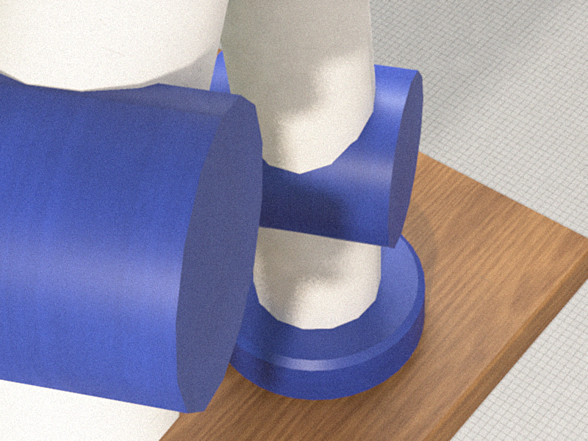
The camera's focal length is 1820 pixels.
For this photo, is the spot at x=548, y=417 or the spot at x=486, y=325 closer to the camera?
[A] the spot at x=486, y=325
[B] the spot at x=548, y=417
[A]
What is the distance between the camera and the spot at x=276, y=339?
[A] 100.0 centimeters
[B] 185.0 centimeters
[A]
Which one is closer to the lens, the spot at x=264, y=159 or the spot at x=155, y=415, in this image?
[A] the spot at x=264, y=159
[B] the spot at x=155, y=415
[B]
